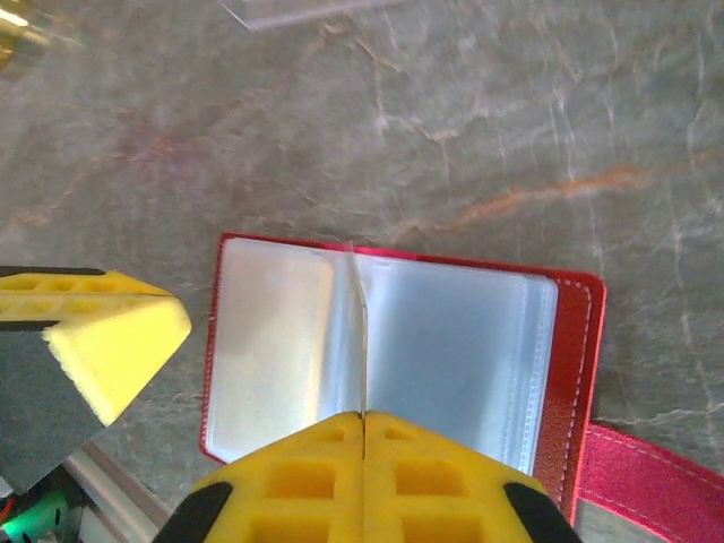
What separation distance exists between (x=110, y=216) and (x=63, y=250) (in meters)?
0.066

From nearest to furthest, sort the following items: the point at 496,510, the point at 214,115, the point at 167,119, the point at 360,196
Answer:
the point at 496,510 < the point at 360,196 < the point at 214,115 < the point at 167,119

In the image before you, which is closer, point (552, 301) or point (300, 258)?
point (552, 301)

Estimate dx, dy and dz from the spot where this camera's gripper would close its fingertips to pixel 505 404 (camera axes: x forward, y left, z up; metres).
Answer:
(0.034, -0.040, -0.004)

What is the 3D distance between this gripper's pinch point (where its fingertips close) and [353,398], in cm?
6.1

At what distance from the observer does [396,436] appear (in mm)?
81

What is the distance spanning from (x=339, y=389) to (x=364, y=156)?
0.288 feet

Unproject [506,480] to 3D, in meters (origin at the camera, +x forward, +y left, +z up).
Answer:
(0.064, -0.020, -0.031)

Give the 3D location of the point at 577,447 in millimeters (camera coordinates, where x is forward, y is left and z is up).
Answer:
(118, -57, -48)

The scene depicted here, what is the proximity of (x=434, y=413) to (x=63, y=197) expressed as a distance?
1.016ft

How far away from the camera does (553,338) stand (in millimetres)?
123

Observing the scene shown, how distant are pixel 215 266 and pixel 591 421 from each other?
17.1cm

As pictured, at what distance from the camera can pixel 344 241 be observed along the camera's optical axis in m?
0.173

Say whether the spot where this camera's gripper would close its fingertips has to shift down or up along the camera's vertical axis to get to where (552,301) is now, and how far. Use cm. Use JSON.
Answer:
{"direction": "up", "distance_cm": 2.6}

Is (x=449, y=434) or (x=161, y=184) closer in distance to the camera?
(x=449, y=434)

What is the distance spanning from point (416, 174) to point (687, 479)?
0.115m

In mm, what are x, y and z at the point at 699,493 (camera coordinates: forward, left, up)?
(105, -80, -54)

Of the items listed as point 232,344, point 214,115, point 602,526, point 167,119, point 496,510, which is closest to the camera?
point 496,510

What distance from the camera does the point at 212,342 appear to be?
0.654 feet

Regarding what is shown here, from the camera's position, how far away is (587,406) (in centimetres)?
11.8

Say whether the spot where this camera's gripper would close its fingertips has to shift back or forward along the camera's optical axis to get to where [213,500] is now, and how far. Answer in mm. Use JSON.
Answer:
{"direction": "back", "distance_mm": 34}

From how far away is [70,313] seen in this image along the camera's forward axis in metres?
0.130

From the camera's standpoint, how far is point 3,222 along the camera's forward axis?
1.227ft

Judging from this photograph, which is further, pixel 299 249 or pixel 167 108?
pixel 167 108

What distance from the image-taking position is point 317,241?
7.13 inches

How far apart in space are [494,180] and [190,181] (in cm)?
16.1

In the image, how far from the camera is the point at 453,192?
149 mm
